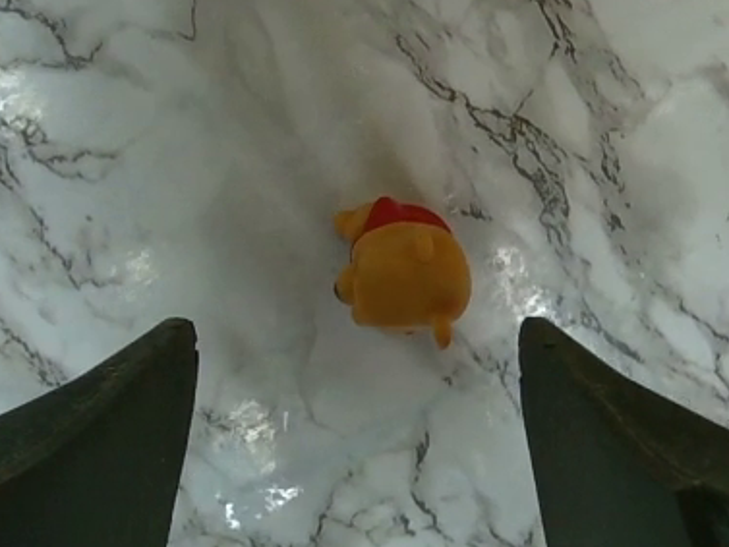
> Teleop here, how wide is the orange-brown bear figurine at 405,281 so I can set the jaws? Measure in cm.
Maybe 2.5 cm.
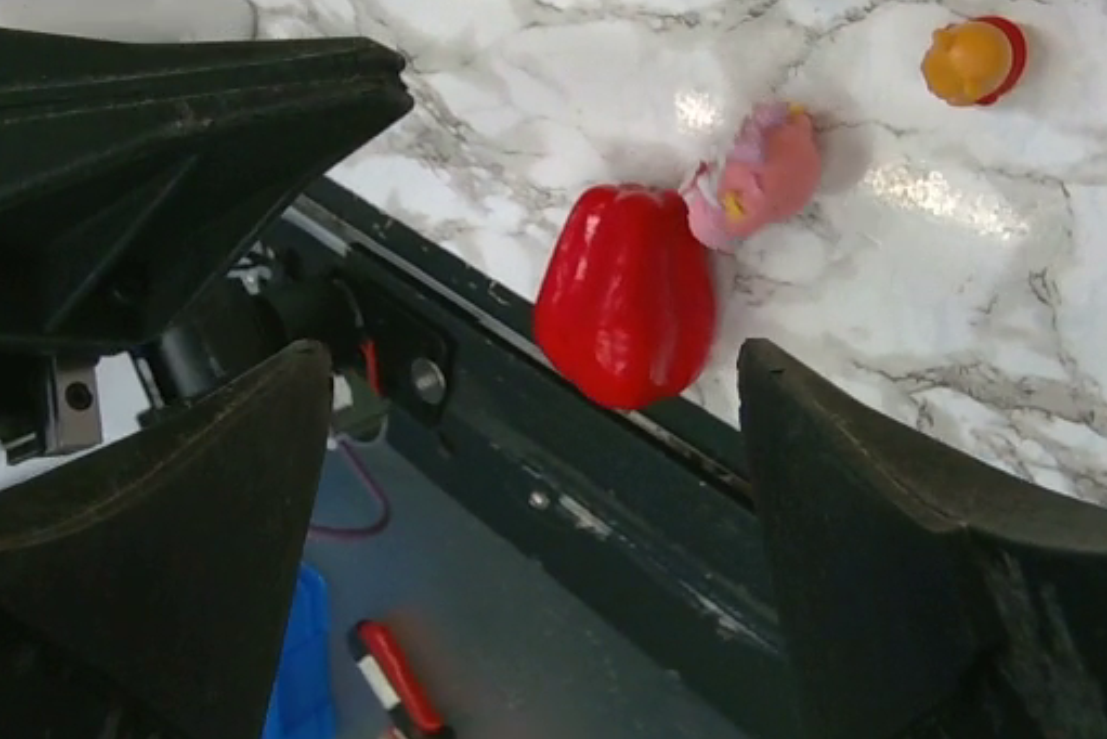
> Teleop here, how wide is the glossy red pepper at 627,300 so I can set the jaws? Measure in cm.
Maybe 7.7 cm.
